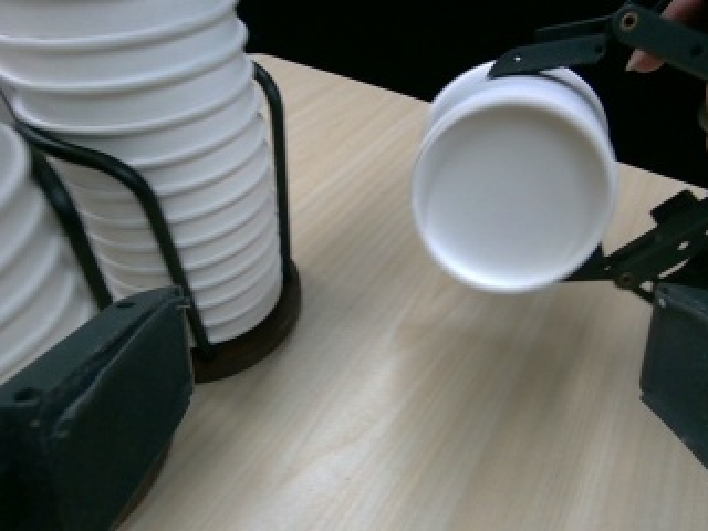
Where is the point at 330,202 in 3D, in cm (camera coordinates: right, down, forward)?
(-1.7, -4.7, 35.8)

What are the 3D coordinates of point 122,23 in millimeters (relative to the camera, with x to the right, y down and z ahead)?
(-69, -72, 146)

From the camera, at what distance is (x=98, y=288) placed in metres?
0.17

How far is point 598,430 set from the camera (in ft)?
0.75

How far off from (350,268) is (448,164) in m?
0.15

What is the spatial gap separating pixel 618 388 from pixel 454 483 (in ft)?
0.35

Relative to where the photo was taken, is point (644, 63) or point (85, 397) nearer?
point (85, 397)

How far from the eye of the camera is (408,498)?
208 millimetres

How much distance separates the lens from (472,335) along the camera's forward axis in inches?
10.65

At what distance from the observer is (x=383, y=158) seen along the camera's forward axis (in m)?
0.40

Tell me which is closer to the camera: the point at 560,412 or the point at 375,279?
the point at 560,412

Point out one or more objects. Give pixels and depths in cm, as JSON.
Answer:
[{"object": "single cup", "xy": [516, 189], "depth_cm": 17.2}]

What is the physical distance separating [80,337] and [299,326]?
20.5cm

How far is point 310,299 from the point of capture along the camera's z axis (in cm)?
28.9

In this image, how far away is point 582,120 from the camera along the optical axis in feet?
0.50

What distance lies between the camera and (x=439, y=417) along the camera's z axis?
235mm

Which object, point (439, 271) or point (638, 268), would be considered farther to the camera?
point (439, 271)

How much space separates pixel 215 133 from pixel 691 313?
16.2 cm
